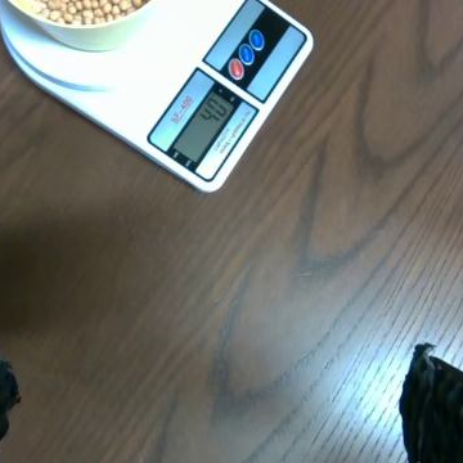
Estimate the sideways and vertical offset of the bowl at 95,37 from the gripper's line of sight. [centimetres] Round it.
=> Left by 7cm, up by 7cm.
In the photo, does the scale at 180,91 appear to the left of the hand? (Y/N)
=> Y.
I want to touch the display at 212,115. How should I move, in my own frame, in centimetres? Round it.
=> Right by 0cm, up by 2cm, forward by 24cm.
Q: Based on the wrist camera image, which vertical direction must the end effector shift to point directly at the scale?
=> Up.
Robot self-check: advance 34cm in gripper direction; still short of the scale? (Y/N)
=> N.
